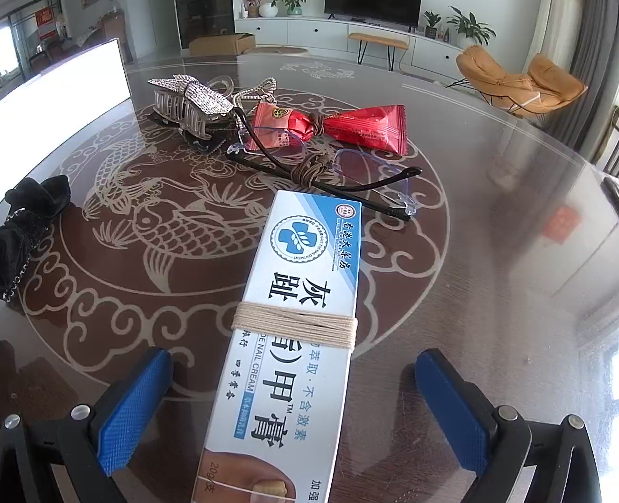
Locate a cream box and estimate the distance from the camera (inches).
(288, 358), 4 inches

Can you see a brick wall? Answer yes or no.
no

